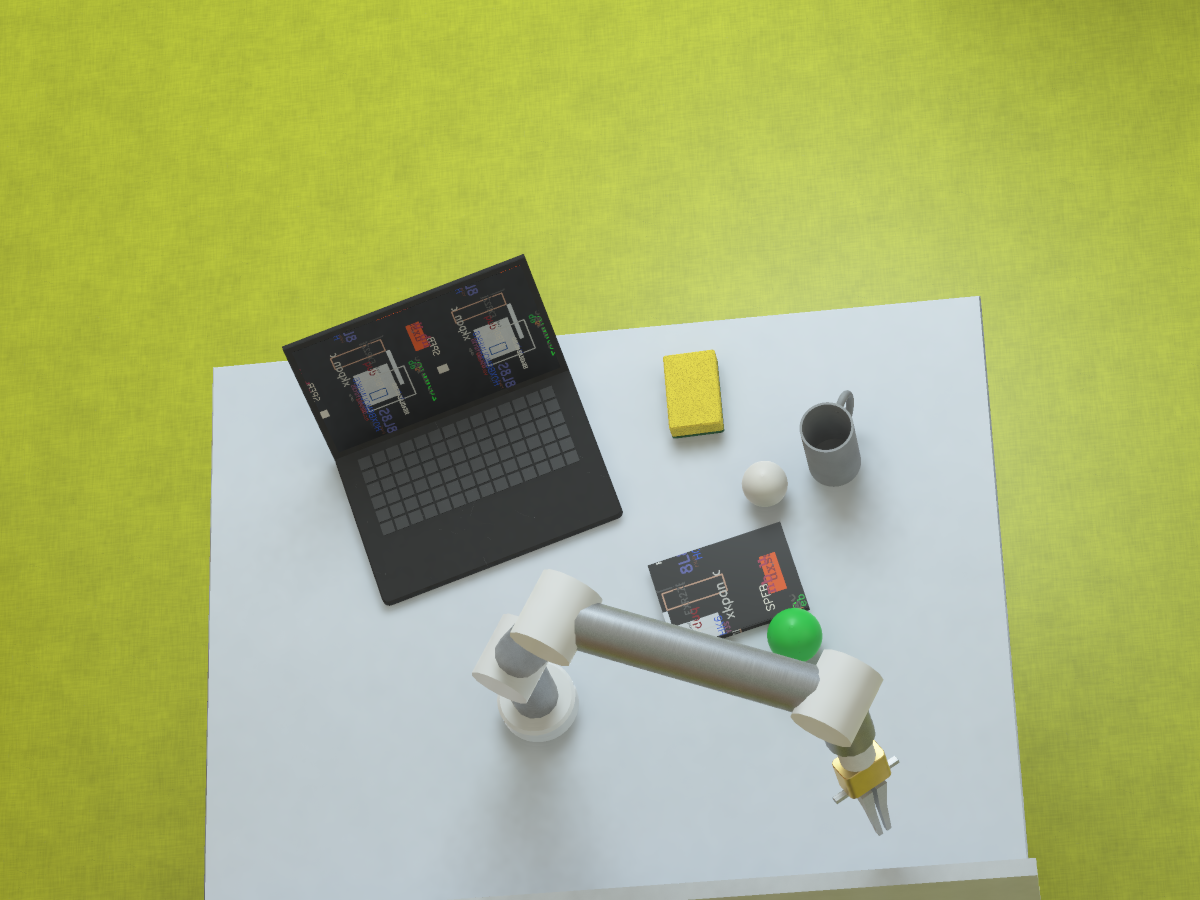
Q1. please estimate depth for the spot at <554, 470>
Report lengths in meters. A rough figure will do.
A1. 4.1

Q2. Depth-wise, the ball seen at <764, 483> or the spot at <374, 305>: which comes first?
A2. ball seen at <764, 483>

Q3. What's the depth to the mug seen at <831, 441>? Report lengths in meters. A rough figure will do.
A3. 4.0

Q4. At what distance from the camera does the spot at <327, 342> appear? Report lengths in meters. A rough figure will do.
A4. 4.0

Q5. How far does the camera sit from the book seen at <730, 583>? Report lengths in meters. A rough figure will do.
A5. 4.0

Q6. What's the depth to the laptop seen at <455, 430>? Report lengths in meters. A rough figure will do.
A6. 4.1

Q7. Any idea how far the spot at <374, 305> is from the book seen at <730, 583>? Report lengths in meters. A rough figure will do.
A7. 1.2

